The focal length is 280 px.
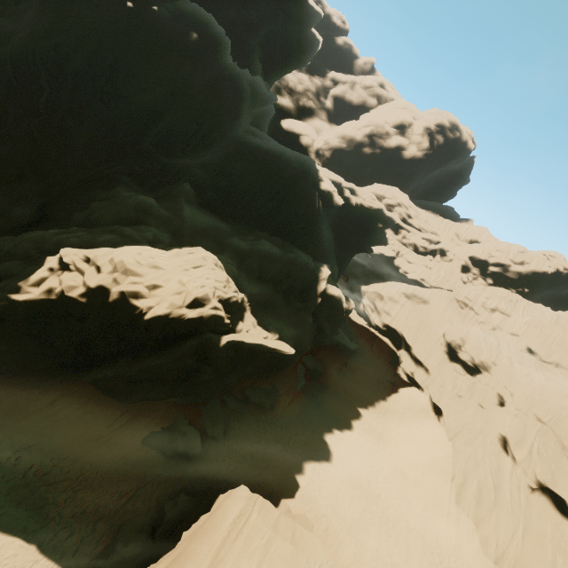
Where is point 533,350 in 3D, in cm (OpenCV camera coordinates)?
(3238, 857, 3681)

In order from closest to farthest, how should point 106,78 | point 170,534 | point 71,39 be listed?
point 170,534 → point 71,39 → point 106,78

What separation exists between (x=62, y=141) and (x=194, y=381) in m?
19.7

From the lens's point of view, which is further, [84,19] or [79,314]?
[84,19]

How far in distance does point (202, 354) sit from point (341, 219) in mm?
30979

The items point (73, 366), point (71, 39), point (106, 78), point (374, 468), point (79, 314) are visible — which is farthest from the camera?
point (374, 468)

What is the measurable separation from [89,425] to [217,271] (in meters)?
11.7

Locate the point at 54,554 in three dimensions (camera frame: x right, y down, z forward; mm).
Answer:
(-9814, 11560, 12148)

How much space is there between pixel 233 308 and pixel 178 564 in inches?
483

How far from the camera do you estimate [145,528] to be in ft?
47.0

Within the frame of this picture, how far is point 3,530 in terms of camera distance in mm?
11867

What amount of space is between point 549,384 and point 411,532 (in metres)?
22.2

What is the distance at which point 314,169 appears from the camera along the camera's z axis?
1334 inches

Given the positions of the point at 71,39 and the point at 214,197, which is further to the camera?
the point at 214,197

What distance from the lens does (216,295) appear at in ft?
54.9

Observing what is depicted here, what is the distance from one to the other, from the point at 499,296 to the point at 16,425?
58.0 meters

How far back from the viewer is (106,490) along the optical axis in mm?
15070

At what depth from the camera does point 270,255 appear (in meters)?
27.5

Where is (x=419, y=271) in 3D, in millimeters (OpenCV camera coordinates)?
(25645, -2438, 53812)

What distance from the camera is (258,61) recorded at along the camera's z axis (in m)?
42.8

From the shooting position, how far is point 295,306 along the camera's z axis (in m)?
26.9

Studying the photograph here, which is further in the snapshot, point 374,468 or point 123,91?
point 374,468

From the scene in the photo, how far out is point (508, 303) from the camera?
45594 millimetres
